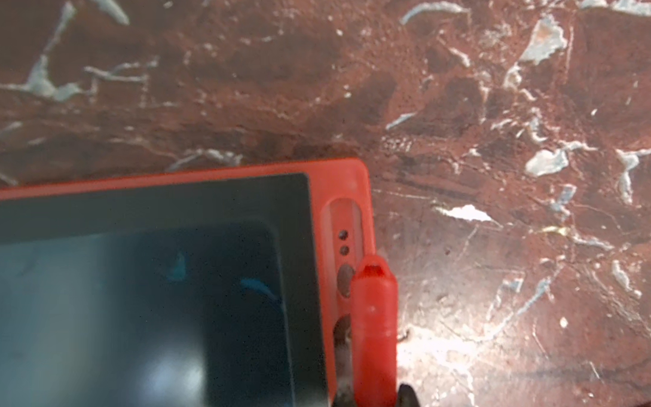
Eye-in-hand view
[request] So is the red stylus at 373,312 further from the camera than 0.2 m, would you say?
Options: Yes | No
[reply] No
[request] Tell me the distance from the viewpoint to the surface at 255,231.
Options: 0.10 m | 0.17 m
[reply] 0.10 m
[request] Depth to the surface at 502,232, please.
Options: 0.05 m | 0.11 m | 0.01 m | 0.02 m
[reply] 0.11 m
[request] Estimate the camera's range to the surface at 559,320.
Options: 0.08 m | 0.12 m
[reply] 0.12 m
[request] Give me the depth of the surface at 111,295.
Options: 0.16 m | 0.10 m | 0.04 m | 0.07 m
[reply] 0.10 m
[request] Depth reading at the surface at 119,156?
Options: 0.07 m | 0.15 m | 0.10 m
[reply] 0.10 m
